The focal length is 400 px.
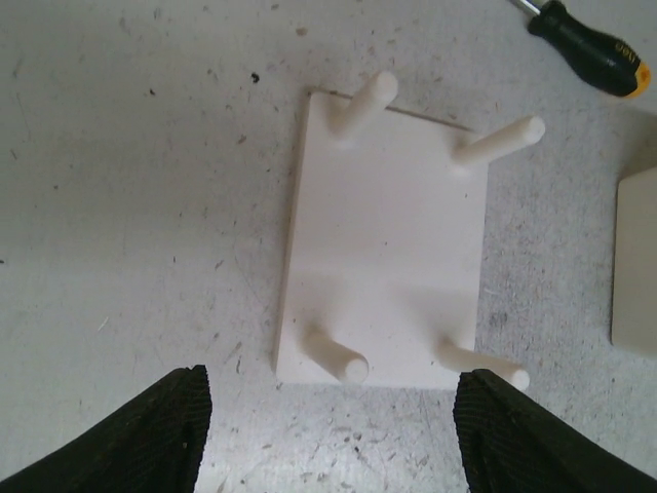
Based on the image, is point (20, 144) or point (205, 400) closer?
point (205, 400)

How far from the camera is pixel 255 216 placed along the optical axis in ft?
0.73

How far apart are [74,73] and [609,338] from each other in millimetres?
382

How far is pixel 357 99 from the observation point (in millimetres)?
187

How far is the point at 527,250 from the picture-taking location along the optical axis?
10.91 inches

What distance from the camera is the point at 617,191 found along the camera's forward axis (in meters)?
0.31

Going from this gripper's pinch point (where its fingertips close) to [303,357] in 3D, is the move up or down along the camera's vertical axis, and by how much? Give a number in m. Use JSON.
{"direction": "down", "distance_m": 0.022}

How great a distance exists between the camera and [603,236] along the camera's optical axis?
30.0cm

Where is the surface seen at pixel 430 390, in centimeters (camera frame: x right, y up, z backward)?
(5.9, -8.7, -24.8)

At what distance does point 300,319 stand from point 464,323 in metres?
0.11

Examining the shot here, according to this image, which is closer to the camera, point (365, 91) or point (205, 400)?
point (205, 400)

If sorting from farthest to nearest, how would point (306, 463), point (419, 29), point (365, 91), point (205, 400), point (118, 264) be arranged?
point (419, 29), point (306, 463), point (118, 264), point (365, 91), point (205, 400)

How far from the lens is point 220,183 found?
0.22 meters

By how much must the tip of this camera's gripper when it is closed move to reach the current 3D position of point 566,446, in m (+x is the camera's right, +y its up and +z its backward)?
(0.035, 0.004, 0.035)

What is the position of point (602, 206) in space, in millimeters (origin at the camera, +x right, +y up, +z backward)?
(203, 34, -301)

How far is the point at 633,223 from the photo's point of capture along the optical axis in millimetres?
284

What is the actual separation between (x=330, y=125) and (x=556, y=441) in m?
0.19

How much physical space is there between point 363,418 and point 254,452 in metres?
0.06

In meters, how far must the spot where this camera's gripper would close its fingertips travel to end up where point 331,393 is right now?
0.14

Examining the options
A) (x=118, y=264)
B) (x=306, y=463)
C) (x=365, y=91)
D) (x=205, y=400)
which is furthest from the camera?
(x=306, y=463)

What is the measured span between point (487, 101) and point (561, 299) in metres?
0.15

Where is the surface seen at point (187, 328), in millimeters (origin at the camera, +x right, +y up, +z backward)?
(-77, -40, -207)

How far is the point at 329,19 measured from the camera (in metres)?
0.24

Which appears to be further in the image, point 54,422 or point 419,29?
point 419,29

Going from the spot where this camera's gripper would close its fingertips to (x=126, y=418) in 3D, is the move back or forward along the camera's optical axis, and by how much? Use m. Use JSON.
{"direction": "back", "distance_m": 0.027}

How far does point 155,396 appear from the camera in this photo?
0.08 meters

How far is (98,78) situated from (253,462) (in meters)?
0.22
